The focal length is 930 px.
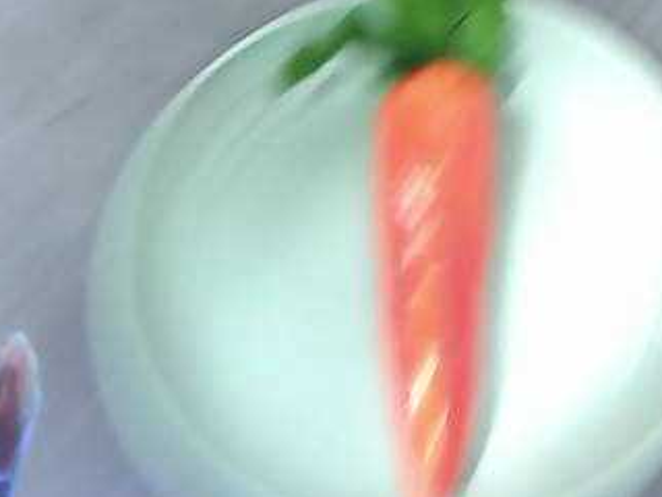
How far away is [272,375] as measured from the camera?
1.038 feet

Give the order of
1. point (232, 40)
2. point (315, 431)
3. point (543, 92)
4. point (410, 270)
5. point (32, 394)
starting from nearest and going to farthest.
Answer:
point (32, 394) → point (410, 270) → point (315, 431) → point (543, 92) → point (232, 40)

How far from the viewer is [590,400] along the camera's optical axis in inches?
11.31

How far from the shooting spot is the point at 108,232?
1.151 feet

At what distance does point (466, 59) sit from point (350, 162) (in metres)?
0.058

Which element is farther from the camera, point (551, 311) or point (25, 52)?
point (25, 52)

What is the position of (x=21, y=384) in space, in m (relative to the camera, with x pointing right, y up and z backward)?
(-0.033, -0.015, -0.103)

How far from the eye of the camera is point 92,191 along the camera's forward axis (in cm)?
35.9

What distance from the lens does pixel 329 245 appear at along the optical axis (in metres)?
0.328

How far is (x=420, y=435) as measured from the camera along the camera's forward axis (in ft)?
0.909

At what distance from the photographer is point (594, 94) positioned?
0.316 m

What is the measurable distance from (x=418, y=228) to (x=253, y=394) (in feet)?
0.269

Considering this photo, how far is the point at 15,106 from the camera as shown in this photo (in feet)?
1.251

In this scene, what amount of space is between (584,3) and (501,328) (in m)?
0.129

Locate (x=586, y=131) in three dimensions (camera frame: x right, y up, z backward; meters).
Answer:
(0.088, 0.040, -0.317)

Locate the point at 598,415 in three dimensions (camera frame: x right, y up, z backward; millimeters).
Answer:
(82, -51, -285)

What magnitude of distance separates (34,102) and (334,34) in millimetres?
130

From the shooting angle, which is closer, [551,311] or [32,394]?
[32,394]

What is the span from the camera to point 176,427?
0.318 metres

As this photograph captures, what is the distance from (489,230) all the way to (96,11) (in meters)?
0.199

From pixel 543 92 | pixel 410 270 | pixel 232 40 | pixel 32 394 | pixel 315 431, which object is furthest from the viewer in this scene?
pixel 232 40

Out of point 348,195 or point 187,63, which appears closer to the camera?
point 348,195

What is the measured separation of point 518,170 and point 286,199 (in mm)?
83
